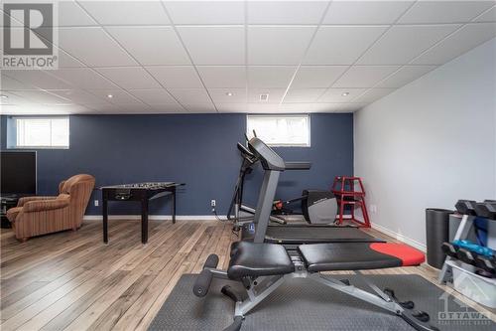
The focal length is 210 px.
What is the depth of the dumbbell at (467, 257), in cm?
162.4
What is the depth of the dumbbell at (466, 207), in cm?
170.6
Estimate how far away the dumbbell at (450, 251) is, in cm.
174.8
